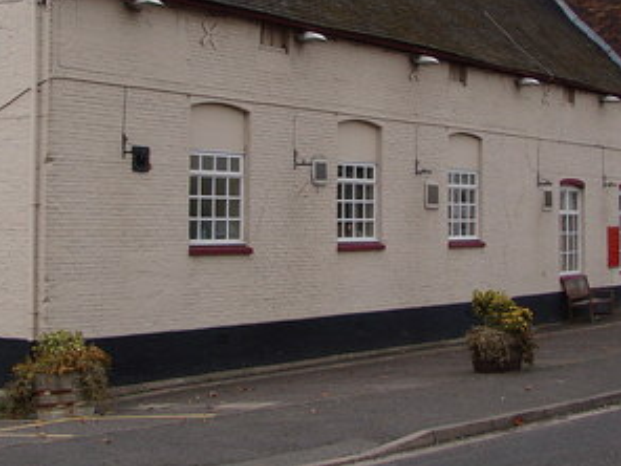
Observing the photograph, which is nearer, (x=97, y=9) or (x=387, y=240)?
(x=97, y=9)

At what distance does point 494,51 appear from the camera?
23.7 m

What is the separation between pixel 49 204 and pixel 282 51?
16.6 feet

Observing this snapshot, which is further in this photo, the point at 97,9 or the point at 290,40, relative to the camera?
the point at 290,40

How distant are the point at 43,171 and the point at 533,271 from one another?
42.7 feet

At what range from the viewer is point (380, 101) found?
20.4 metres

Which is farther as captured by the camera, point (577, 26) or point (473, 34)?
point (577, 26)

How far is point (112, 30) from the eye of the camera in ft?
51.9

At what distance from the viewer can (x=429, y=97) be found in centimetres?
2163

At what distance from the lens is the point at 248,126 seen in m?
17.8

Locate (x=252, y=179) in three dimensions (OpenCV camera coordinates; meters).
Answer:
(-0.87, -0.81, 17.87)

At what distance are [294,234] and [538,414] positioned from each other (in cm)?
617

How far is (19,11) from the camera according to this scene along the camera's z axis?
50.3 feet

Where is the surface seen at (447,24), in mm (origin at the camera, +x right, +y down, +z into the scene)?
(2743, -4167, 23298)

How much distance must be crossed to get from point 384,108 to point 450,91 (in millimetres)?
2230

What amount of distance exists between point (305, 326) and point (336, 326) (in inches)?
33.3

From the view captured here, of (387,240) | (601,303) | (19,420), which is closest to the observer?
(19,420)

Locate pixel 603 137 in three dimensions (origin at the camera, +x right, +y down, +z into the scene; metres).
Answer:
(6.99, -2.28, 27.87)

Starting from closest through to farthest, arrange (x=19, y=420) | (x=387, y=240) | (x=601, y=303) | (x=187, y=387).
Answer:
(x=19, y=420)
(x=187, y=387)
(x=387, y=240)
(x=601, y=303)

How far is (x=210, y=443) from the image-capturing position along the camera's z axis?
11.9 metres

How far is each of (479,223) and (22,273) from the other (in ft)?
35.3

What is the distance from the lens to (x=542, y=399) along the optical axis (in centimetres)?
1433

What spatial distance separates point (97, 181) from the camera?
1559 centimetres
